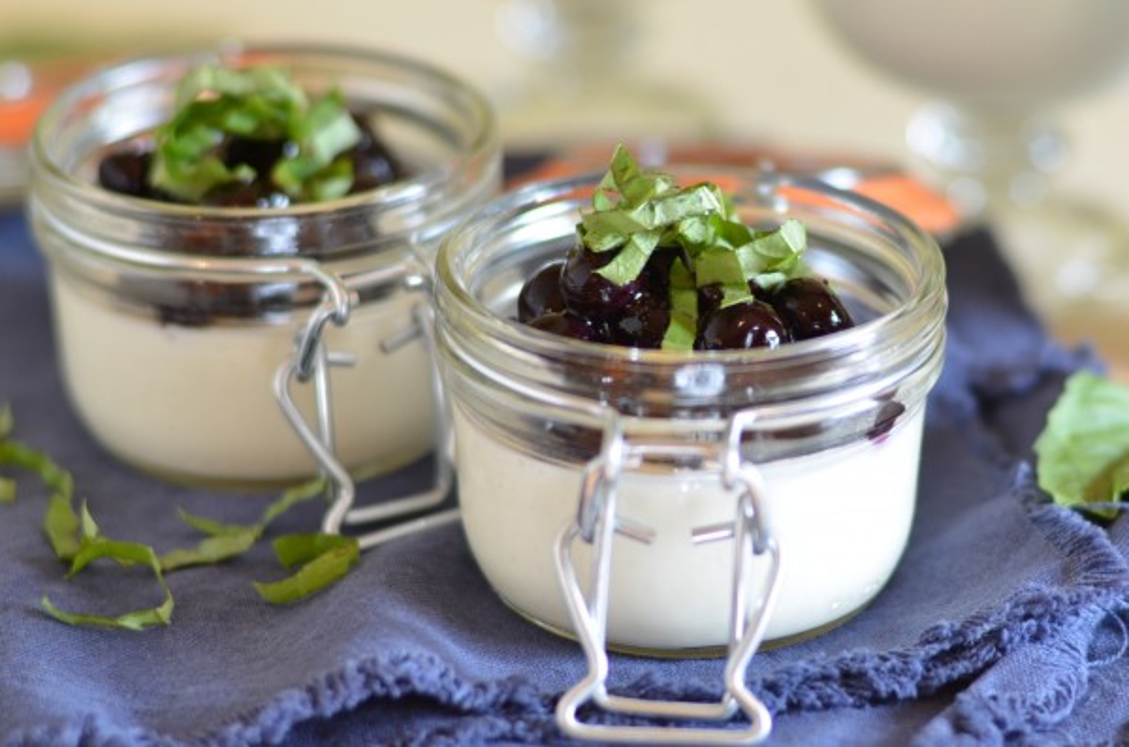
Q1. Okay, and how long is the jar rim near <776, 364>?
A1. 0.095m.

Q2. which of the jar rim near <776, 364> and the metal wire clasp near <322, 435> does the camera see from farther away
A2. The metal wire clasp.

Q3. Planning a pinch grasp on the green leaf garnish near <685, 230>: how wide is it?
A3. 0.042m.

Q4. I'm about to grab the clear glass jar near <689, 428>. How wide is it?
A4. 0.089m.

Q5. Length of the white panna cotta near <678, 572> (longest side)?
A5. 0.082m.

